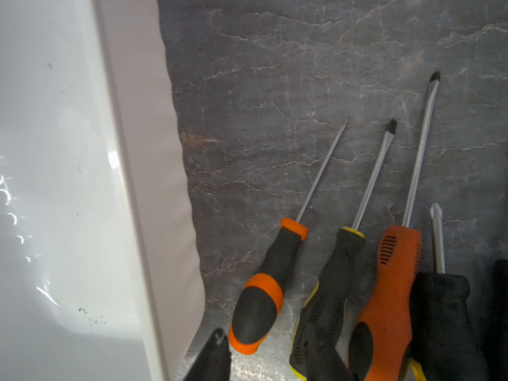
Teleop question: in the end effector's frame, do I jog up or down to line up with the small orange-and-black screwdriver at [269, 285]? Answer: Shift down.
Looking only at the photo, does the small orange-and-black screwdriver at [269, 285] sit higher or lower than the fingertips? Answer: In the photo, the small orange-and-black screwdriver at [269, 285] appears higher than the fingertips.
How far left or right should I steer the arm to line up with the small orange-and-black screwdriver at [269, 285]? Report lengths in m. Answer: Just about 0.002 meters right.
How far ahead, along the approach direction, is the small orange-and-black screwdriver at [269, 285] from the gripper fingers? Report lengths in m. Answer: Looks like 0.055 meters.
